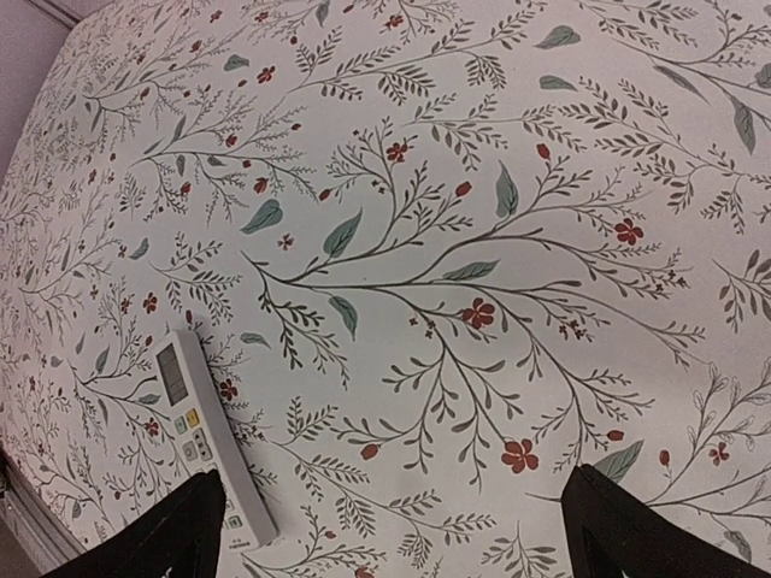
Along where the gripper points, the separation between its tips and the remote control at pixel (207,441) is 10.1 centimetres.
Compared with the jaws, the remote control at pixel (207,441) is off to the left.
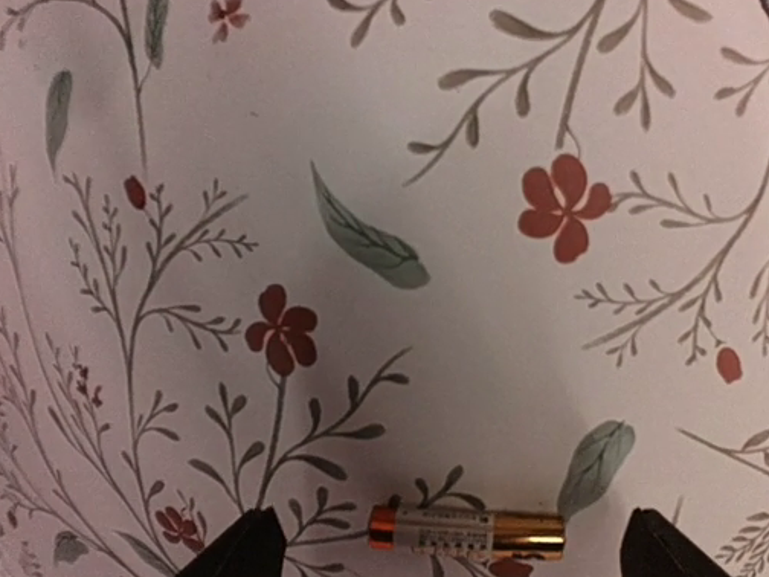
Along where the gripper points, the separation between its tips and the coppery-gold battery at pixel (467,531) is 0.9 centimetres.
